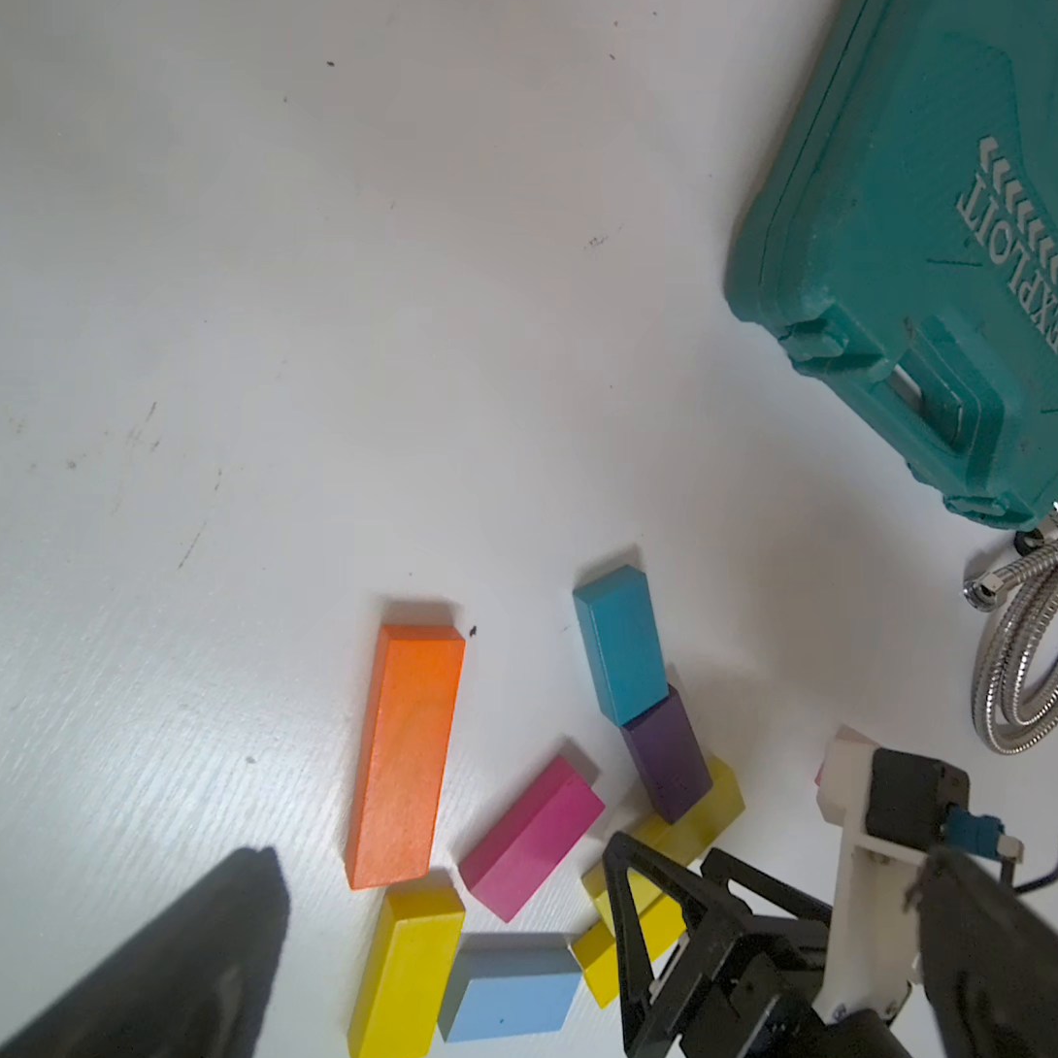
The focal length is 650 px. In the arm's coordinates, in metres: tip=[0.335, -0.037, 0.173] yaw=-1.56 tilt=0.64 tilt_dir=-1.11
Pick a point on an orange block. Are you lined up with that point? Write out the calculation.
Orange block: at (418, 652)
Spot straight below the gripper: (344, 590)
Error right in the image ≈ 0.020 m
Error up in the image ≈ -0.021 m
Image right, in the arm's axes = (cos(yaw), sin(yaw)) = (cos(-1.56), sin(-1.56)) = (0.011, -1.000)
Image up, in the arm's axes = (-sin(yaw), cos(yaw)) = (1.000, 0.011)
Move = error right × image right + error up × image up = 0.020 × (0.011, -1.000) + (-0.021) × (1.000, 0.011) = (-0.021, -0.020) m
Target = tip + move = (0.335, -0.037) + (-0.021, -0.020) = (0.314, -0.057) m
Distance to move = √((-0.021)² + (-0.020)²) = 0.029 m
Lined up (within 0.02 m)? 0.029 ≥ 0.02, so no
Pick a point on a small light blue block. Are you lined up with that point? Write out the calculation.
Small light blue block: at (612, 604)
Spot straight below the gripper: (344, 590)
Error right in the image ≈ 0.101 m
Error up in the image ≈ -0.020 m
Image right, in the arm's axes = (cos(yaw), sin(yaw)) = (cos(-1.56), sin(-1.56)) = (0.011, -1.000)
Image up, in the arm's axes = (-sin(yaw), cos(yaw)) = (1.000, 0.011)
Move = error right × image right + error up × image up = 0.101 × (0.011, -1.000) + (-0.020) × (1.000, 0.011) = (-0.019, -0.101) m
Target = tip + move = (0.335, -0.037) + (-0.019, -0.101) = (0.316, -0.138) m
Distance to move = √((-0.019)² + (-0.101)²) = 0.103 m
Lined up (within 0.02 m)? 0.103 ≥ 0.02, so no
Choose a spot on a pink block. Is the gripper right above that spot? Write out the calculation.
Pink block: at (554, 814)
Spot straight below the gripper: (344, 590)
Error right in the image ≈ 0.074 m
Error up in the image ≈ -0.104 m
Image right, in the arm's axes = (cos(yaw), sin(yaw)) = (cos(-1.56), sin(-1.56)) = (0.011, -1.000)
Image up, in the arm's axes = (-sin(yaw), cos(yaw)) = (1.000, 0.011)
Move = error right × image right + error up × image up = 0.074 × (0.011, -1.000) + (-0.104) × (1.000, 0.011) = (-0.103, -0.075) m
Target = tip + move = (0.335, -0.037) + (-0.103, -0.075) = (0.232, -0.112) m
Distance to move = √((-0.103)² + (-0.075)²) = 0.127 m
Lined up (within 0.02 m)? 0.127 ≥ 0.02, so no
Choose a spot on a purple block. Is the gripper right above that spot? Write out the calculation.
Purple block: at (671, 762)
Spot straight below the gripper: (344, 590)
Error right in the image ≈ 0.136 m
Error up in the image ≈ -0.100 m
Image right, in the arm's axes = (cos(yaw), sin(yaw)) = (cos(-1.56), sin(-1.56)) = (0.011, -1.000)
Image up, in the arm's axes = (-sin(yaw), cos(yaw)) = (1.000, 0.011)
Move = error right × image right + error up × image up = 0.136 × (0.011, -1.000) + (-0.100) × (1.000, 0.011) = (-0.099, -0.137) m
Target = tip + move = (0.335, -0.037) + (-0.099, -0.137) = (0.236, -0.174) m
Distance to move = √((-0.099)² + (-0.137)²) = 0.169 m
Lined up (within 0.02 m)? 0.169 ≥ 0.02, so no
